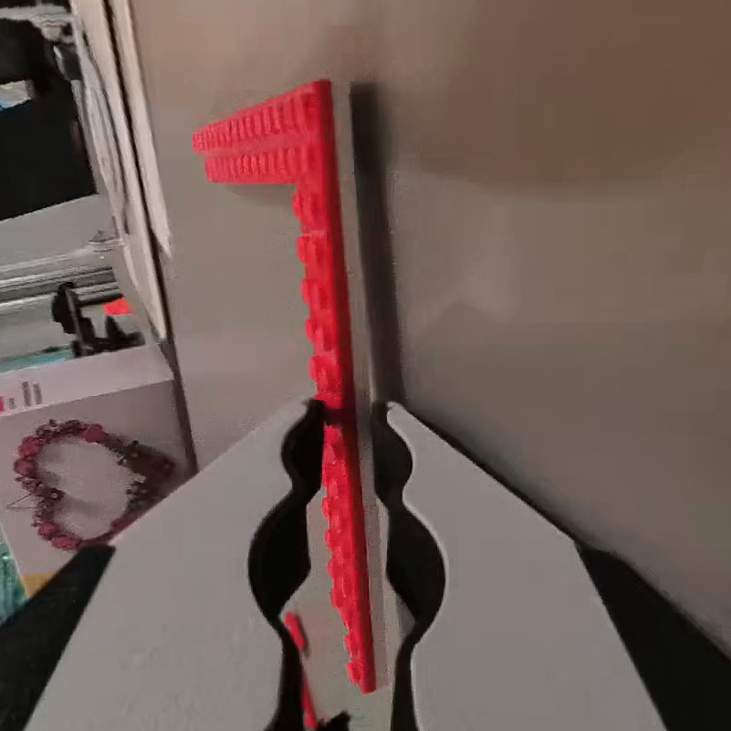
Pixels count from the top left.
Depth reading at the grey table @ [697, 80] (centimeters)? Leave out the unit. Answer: 7.4
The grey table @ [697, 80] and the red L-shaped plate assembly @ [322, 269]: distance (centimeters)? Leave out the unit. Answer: 8.2
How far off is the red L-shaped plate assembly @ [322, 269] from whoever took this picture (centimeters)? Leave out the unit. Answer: 14.6
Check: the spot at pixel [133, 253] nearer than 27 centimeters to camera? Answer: no
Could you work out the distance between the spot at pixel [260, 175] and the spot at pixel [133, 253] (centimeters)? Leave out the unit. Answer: 39.1
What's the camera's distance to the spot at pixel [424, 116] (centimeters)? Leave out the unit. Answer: 12.3
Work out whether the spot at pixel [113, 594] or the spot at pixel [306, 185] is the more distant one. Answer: spot at pixel [306, 185]
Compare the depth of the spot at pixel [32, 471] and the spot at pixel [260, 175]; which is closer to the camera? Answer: spot at pixel [260, 175]
